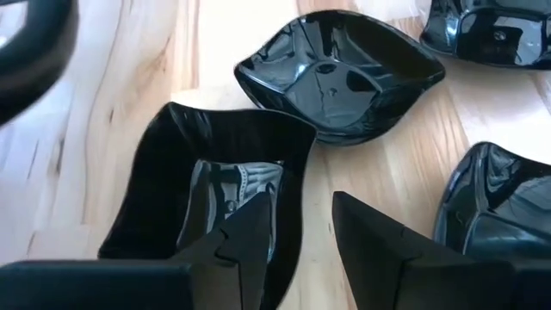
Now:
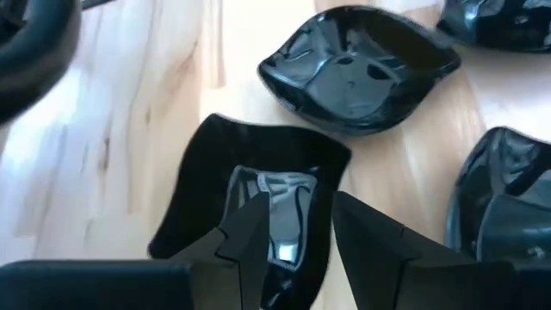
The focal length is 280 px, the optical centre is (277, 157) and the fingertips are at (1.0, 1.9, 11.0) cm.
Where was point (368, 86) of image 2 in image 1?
[350, 94]
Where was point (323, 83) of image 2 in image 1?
[303, 89]
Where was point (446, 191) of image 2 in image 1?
[430, 206]
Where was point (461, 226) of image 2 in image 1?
[447, 242]
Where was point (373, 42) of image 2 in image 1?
[357, 48]
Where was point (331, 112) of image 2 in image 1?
[310, 120]
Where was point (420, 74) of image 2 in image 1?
[406, 84]
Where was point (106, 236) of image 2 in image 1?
[53, 249]
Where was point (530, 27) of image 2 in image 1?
[510, 44]
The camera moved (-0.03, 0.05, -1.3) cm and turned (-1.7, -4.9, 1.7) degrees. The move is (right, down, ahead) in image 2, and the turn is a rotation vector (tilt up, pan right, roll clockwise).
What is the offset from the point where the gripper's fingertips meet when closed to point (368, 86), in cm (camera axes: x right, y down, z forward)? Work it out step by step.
Same point in image 1: (350, 94)
Lens distortion: small
Corrected for the turn = (350, 94) rotated by (1.7, 4.9, -1.7) degrees = (375, 81)
Disparity in x = 375 - 368 = 7 px, too small to triangulate
Estimated depth ≈ 17.5 cm
Right of the camera = (x - centre x) · depth / focal length = (368 - 277) · 17.5 / 280 = 5.7 cm
Down from the camera = (y - centre y) · depth / focal length = (86 - 157) · 17.5 / 280 = -4.4 cm
From the fingertips = (right, down, depth) - fingertips = (5.7, -4.4, 17.5) - (1.0, 1.9, 11.0) = (4.7, -6.3, 6.5) cm
Between the fingers? no
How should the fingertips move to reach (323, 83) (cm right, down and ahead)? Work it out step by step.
Same point in image 1: (303, 89)
Lens distortion: small
Corrected for the turn = (303, 89) rotated by (1.7, 4.9, -1.7) degrees = (325, 78)
Disparity in y = 78 - 83 = -5 px, too small to triangulate
Estimated depth ≈ 18.0 cm
Right of the camera = (x - centre x) · depth / focal length = (323 - 277) · 18.0 / 280 = 3.0 cm
Down from the camera = (y - centre y) · depth / focal length = (83 - 157) · 18.0 / 280 = -4.8 cm
From the fingertips = (right, down, depth) - fingertips = (3.0, -4.8, 18.0) - (1.0, 1.9, 11.0) = (2.0, -6.7, 7.0) cm
Between the fingers? no
